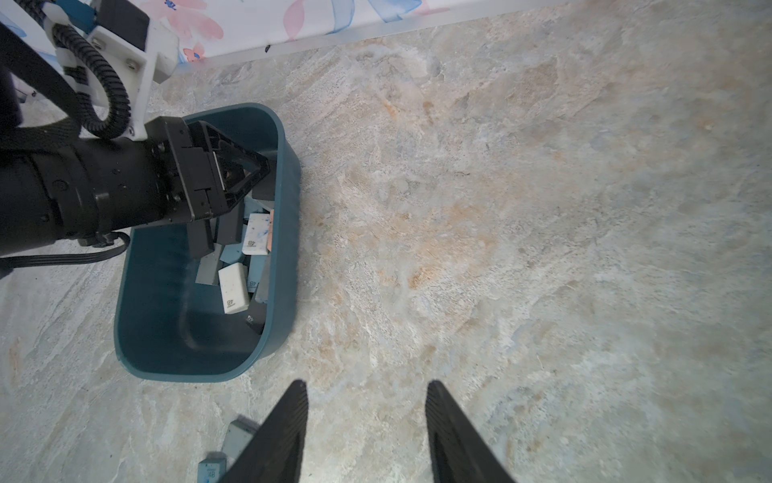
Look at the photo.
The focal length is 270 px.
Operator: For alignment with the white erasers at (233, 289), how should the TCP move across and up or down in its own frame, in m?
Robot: left: 0.140 m / down: 0.077 m
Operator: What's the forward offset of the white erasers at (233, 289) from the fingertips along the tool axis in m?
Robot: 0.165 m
